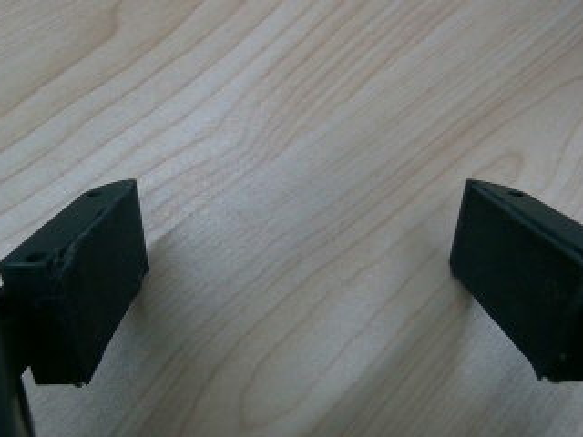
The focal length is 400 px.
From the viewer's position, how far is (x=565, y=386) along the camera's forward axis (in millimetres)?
98

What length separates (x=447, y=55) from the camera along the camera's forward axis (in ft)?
0.446

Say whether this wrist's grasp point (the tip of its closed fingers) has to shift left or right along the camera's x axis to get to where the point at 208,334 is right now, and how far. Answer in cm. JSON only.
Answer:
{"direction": "left", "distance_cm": 2.1}

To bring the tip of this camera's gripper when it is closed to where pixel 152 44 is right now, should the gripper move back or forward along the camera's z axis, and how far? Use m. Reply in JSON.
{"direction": "forward", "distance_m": 0.023}

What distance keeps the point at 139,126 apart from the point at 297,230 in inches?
2.29

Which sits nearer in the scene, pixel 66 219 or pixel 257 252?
pixel 66 219

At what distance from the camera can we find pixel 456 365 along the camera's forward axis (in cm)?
9.8

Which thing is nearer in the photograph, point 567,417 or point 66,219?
point 66,219

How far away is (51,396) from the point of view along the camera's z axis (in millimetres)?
89

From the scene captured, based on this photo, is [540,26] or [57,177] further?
[540,26]

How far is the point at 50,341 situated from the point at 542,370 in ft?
0.282

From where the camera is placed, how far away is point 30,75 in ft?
0.405

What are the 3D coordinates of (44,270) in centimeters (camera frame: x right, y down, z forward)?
(-3.7, 0.8, 5.8)

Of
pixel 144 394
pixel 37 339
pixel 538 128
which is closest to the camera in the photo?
pixel 37 339

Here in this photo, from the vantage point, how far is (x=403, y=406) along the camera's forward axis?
0.094m

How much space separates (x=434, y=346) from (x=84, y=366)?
0.258ft

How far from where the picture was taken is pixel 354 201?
4.45 inches

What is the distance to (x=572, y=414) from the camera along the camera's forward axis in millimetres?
96

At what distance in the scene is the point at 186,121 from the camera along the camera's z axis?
4.73 inches

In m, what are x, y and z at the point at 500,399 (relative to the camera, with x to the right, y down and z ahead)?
(0.050, 0.043, 0.096)

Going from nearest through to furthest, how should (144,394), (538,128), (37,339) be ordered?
(37,339) < (144,394) < (538,128)

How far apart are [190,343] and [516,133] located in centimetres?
11.5

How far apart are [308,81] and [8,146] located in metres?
0.094

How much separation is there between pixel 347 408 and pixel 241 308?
34mm

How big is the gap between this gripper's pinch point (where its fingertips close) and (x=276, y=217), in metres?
0.007

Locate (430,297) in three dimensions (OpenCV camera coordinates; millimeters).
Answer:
(36, 21, 104)

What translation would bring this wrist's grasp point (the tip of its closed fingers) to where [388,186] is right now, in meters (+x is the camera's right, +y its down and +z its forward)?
(0.028, -0.005, 0.008)
